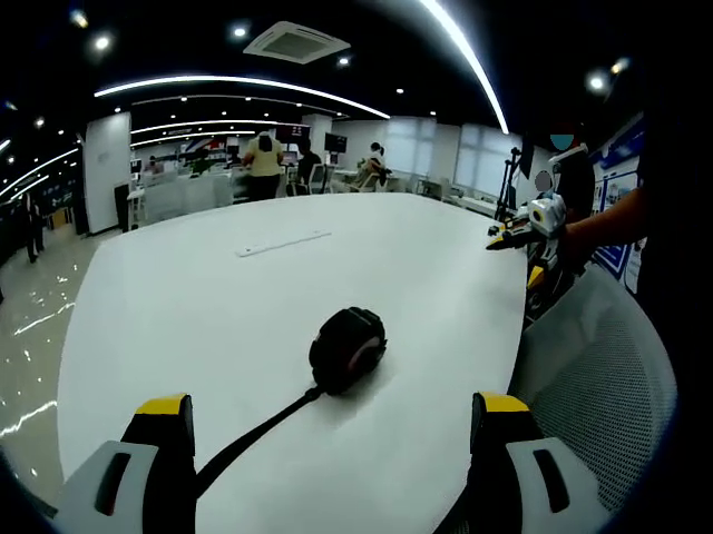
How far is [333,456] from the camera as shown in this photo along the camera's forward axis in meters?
0.179

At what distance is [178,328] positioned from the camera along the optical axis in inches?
11.55

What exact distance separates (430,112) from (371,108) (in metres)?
1.612

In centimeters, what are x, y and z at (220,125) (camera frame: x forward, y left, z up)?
(509.0, 365.4, 461.2)

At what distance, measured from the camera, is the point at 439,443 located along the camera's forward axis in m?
0.191

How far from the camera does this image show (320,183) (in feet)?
10.884

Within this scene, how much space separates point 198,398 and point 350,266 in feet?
1.332

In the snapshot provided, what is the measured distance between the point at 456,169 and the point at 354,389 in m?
6.393

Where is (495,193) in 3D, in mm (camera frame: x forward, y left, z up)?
(4499, -3570, 2122)

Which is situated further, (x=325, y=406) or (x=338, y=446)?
(x=325, y=406)

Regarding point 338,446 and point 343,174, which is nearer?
point 338,446

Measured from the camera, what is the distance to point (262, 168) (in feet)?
8.611

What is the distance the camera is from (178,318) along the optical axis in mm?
313

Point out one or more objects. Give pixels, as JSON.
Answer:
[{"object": "blue panel", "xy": [624, 152]}]

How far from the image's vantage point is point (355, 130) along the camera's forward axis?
6527mm

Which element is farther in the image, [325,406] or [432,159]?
[432,159]

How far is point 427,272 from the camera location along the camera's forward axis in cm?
54.8

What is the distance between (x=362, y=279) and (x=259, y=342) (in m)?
0.253
